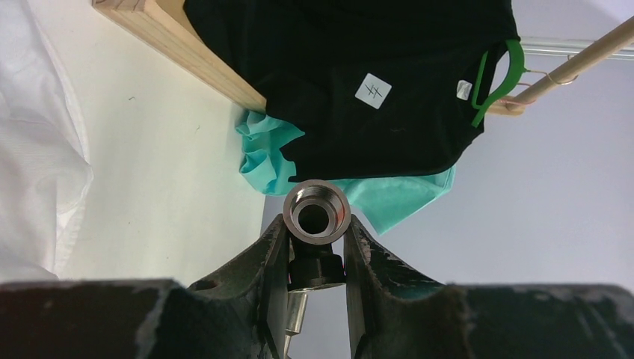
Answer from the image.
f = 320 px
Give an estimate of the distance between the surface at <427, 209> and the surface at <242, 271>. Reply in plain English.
Looks like 78.1cm.
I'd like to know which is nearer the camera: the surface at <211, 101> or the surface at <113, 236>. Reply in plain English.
The surface at <113, 236>, by the look of it.
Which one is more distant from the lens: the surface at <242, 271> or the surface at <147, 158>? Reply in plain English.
The surface at <147, 158> is more distant.
